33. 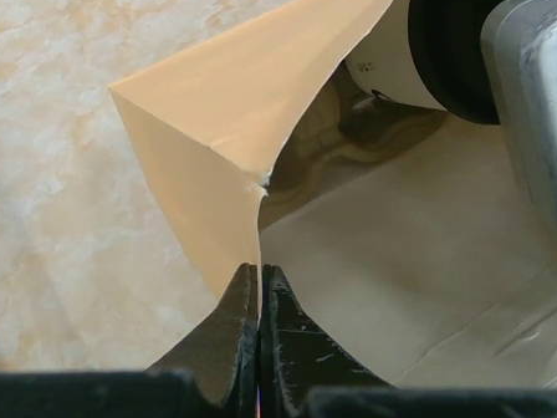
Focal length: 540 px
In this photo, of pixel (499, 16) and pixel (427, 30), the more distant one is pixel (427, 30).
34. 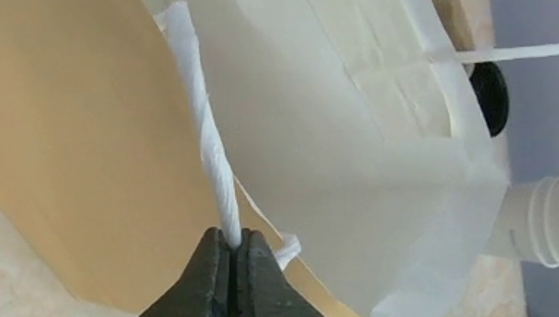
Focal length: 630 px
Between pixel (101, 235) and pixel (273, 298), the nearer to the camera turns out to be pixel (273, 298).
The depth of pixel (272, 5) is 300 mm.
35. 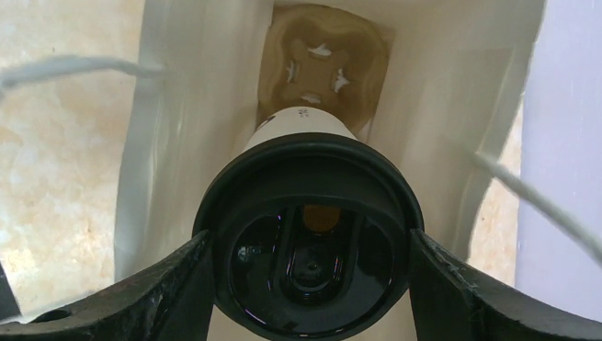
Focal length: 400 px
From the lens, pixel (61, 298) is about 349 mm away.
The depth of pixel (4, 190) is 317 mm.
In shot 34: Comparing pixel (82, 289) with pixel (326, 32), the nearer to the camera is pixel (326, 32).
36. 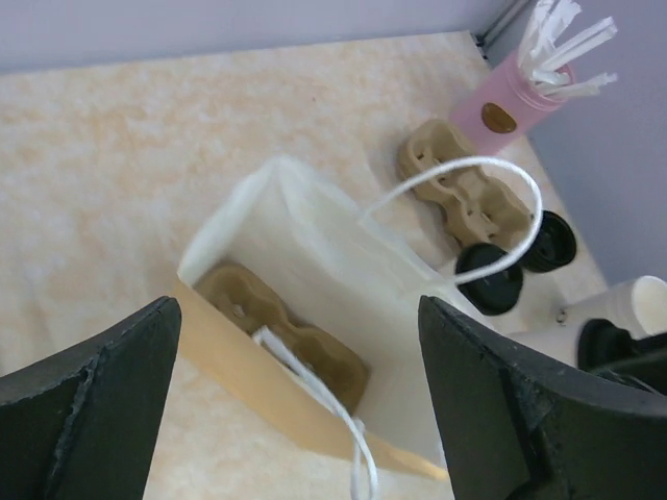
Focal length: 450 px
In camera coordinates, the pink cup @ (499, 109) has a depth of 675 mm.
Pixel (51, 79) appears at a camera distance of 540 mm.
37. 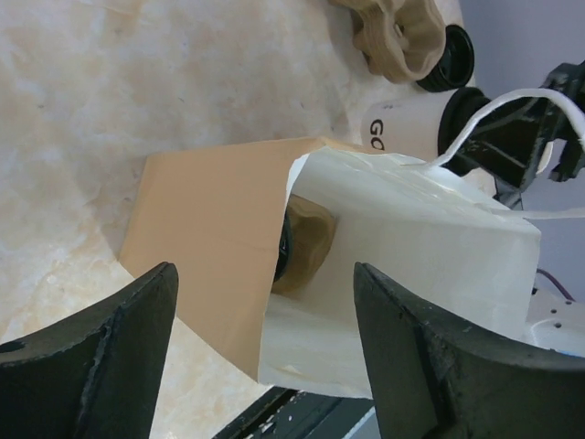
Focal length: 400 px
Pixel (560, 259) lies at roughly 833 mm from the camera.
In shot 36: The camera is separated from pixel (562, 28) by 632 mm.
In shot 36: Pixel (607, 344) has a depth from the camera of 401 mm.
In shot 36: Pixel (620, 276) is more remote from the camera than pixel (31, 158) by 306 mm.
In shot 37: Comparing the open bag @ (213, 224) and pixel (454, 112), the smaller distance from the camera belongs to the open bag @ (213, 224).
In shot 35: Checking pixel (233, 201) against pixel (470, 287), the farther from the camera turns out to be pixel (233, 201).
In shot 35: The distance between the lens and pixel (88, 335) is 64 mm.
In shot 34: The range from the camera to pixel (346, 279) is 273 mm.
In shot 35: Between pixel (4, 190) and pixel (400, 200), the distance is 316 mm.
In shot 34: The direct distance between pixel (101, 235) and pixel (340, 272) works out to 117 mm.
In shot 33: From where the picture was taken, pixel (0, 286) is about 363 mm away.
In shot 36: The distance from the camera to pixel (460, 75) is 823 mm.
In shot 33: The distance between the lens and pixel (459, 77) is 225 mm.
